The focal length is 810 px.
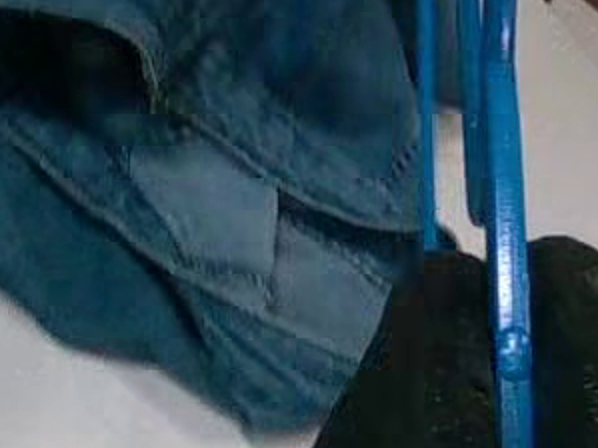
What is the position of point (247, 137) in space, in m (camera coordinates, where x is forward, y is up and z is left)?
(0.389, 0.041, 0.024)

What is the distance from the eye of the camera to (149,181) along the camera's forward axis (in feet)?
1.190

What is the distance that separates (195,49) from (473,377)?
31.0cm

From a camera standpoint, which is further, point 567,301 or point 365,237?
point 365,237

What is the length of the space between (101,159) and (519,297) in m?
0.307

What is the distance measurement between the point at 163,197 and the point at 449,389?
30.7cm

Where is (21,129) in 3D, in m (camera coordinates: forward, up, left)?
(0.353, 0.039, 0.113)

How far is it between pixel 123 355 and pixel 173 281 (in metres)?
0.034

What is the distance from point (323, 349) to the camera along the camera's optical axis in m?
0.327

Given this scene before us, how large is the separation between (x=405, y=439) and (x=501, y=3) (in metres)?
0.050

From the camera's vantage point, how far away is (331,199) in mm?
407

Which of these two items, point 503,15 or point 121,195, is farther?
point 121,195

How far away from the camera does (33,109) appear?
0.359 m

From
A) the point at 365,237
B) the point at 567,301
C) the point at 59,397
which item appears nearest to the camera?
the point at 567,301

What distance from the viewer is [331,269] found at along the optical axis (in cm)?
39.6

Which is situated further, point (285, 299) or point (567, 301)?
point (285, 299)

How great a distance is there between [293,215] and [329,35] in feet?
0.293

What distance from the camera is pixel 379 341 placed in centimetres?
7.6

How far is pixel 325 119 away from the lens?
15.75 inches

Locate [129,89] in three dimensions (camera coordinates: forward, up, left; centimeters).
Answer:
(36.5, 5.9, 7.2)

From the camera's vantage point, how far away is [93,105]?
36.3 centimetres

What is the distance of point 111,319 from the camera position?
33.0 centimetres

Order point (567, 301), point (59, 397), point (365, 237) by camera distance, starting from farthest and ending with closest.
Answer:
point (365, 237) > point (59, 397) > point (567, 301)
